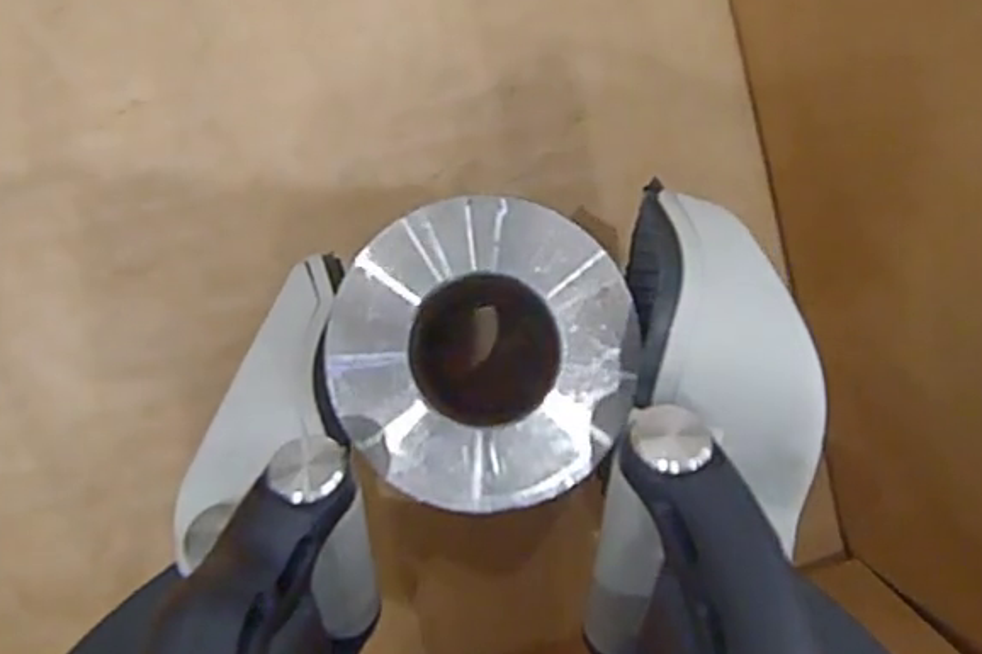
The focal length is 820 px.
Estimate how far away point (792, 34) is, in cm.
13.1
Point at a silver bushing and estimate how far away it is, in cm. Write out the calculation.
Position in the image: (476, 439)
Edges: (479, 196), (479, 515)
Span in pixels = 515 − 196 = 319 px
Real span ≈ 4.0 cm
Depth = focal length × real span / span in pixels = 820 × 4.0 / 319 = 10.3 cm
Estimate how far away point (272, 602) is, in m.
0.08
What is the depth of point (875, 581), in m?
0.15
